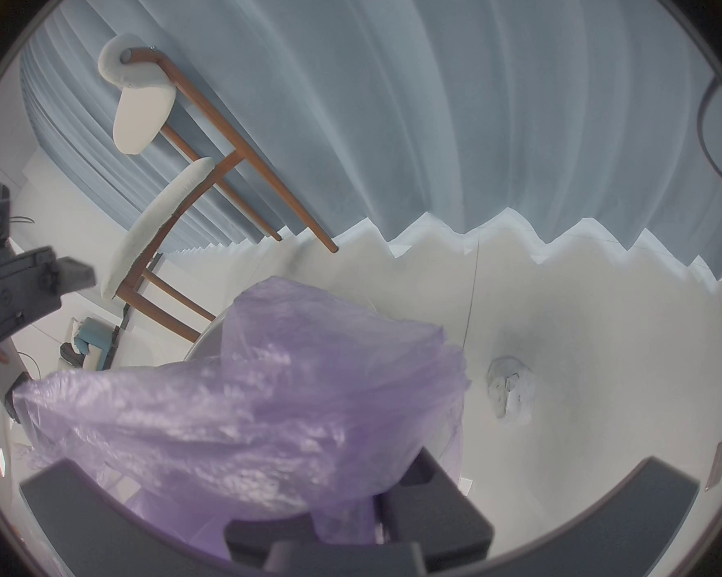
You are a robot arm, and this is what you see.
point 210,238 depth (from camera) (mm) = 1072
true distance point 511,438 to point 396,167 (mm) = 564
line length point 416,214 to point 210,238 (mm) = 1167
viewer distance to point 200,217 (mm) = 846
point 511,438 distance to camera (mm) = 252
d(point 240,146, point 403,282) (mm) = 487
farther one between point 396,167 and point 416,214 = point 416,214
